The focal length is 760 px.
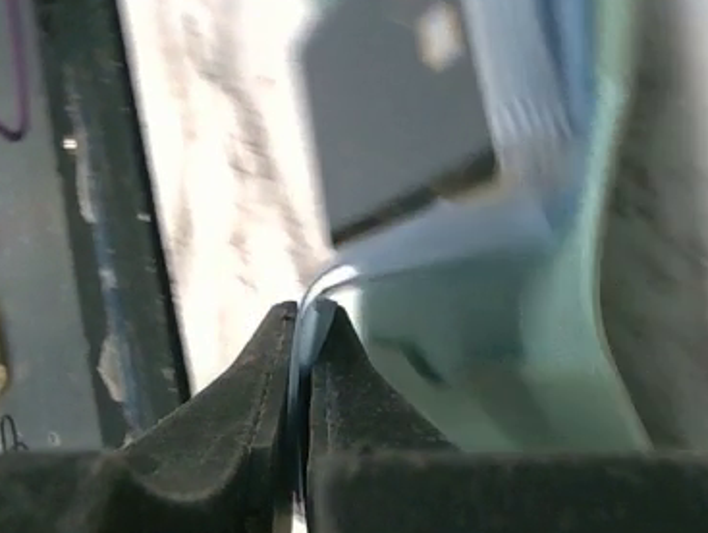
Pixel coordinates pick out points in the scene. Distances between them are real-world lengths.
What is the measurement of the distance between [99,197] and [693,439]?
33.7 centimetres

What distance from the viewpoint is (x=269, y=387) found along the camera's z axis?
0.101m

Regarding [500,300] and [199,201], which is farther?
[199,201]

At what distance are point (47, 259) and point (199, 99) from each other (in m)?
0.275

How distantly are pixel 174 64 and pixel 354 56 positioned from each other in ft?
0.536

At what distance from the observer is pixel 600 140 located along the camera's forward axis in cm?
12.1

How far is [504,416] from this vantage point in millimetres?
148

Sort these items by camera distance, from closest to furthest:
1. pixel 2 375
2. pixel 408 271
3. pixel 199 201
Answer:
1. pixel 408 271
2. pixel 199 201
3. pixel 2 375

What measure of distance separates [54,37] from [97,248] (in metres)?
0.133

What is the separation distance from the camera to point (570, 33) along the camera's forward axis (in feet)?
0.399

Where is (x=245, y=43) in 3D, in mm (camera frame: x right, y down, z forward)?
(-37, -76, 252)

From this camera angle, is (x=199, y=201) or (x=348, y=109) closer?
(x=348, y=109)

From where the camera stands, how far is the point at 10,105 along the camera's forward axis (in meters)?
0.556

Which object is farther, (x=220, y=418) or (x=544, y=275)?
(x=544, y=275)

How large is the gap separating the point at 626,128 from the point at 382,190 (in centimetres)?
4.9

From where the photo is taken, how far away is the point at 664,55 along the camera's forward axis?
129 mm

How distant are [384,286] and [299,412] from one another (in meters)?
0.073

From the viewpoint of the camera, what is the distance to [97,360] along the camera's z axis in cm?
43.4

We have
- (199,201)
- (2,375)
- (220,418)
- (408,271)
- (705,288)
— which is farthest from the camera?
(2,375)

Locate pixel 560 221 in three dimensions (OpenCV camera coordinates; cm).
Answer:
(3.4, -0.8, 12.4)

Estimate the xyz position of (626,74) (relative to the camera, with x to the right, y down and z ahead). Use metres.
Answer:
(0.049, -0.035, 0.135)

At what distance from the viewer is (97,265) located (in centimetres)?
41.5

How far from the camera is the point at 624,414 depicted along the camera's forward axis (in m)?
0.129
